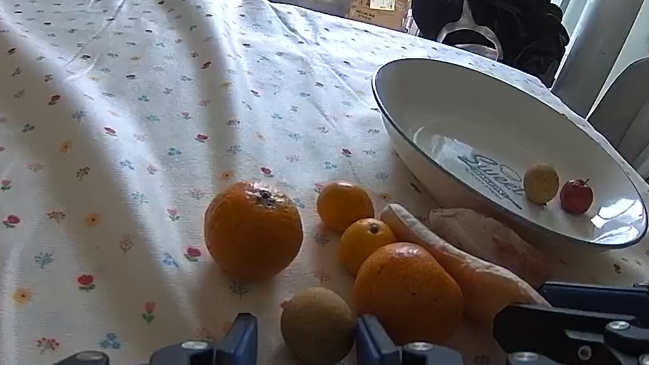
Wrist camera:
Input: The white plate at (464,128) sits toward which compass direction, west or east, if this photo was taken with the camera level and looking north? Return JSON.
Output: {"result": "east"}
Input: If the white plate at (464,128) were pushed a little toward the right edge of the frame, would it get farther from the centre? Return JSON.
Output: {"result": "yes"}
